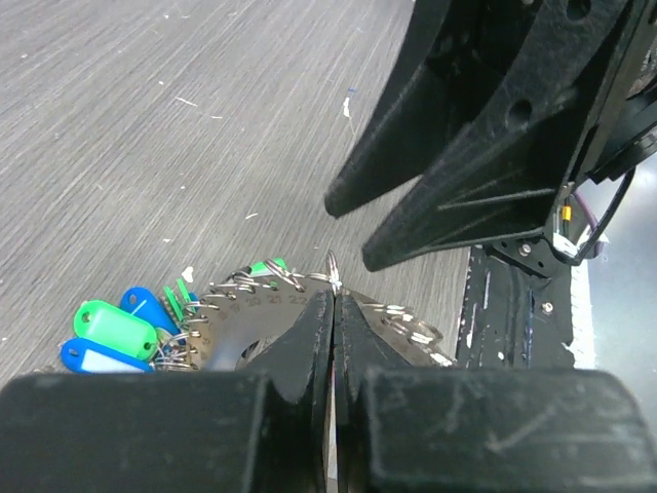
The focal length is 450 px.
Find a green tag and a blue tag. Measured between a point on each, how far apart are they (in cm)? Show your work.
Green tag: pixel (105, 326), depth: about 22.5 cm
Blue tag: pixel (139, 302), depth: about 23.8 cm
Offset in the image plane: about 1.6 cm
Depth offset = 23.8 - 22.5 = 1.3 cm
Total distance = sqrt(offset in the image plane^2 + depth offset^2) = sqrt(1.6^2 + 1.3^2) = 2.1 cm
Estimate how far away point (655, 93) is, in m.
0.325
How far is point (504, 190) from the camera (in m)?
0.177
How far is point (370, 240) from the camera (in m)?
0.180
